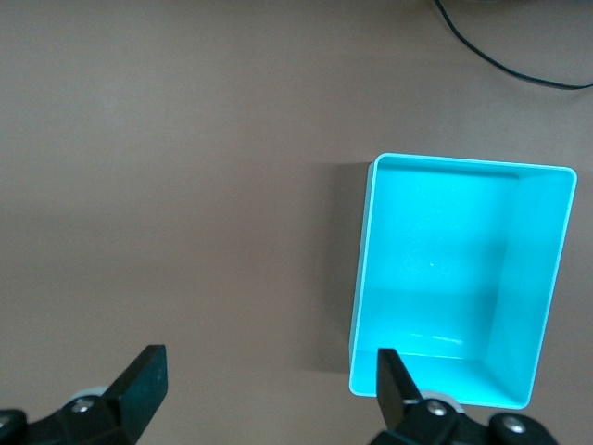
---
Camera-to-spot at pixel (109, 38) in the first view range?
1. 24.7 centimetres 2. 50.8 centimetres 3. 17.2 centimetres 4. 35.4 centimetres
2
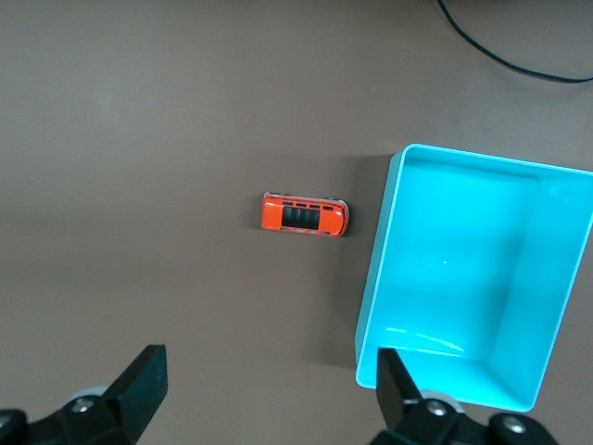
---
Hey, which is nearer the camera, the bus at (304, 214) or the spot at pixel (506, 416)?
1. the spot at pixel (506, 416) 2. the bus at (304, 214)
1
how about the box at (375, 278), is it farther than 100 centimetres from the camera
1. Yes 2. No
2
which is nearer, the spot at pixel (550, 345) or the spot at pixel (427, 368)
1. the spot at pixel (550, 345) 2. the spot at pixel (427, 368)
1
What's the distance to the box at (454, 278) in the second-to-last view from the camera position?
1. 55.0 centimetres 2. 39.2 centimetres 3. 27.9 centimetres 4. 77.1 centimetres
1
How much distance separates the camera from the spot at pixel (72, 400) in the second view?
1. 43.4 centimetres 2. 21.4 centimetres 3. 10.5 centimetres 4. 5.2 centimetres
3
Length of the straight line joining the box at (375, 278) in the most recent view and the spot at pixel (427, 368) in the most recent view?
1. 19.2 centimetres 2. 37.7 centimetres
1
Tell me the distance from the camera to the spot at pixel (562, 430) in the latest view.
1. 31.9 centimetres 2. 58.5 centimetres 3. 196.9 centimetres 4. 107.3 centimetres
2
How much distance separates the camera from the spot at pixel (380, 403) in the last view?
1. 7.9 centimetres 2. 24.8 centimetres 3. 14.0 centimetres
3
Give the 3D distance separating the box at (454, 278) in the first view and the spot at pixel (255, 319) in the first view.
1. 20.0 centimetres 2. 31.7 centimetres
2
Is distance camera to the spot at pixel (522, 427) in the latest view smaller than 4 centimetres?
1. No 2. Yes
1
